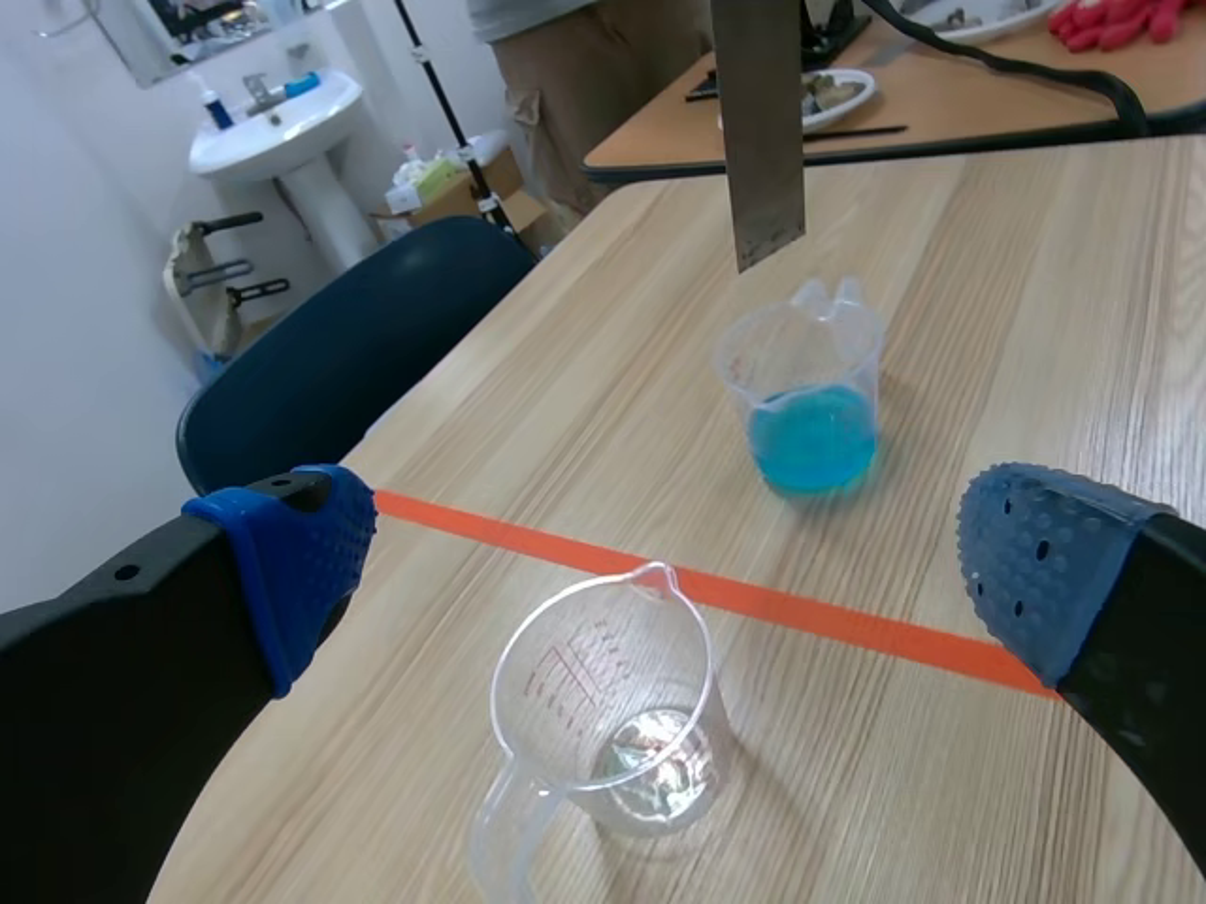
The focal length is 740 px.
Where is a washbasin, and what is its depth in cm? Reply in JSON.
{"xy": [274, 142], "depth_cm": 220.3}
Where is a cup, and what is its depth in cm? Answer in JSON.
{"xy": [609, 720], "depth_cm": 36.7}
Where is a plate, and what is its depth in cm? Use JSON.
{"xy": [843, 76], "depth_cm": 87.4}
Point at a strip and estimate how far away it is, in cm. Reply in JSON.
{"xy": [948, 650], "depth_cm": 34.4}
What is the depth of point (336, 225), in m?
2.438
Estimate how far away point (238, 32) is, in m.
2.240
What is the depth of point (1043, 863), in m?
0.272
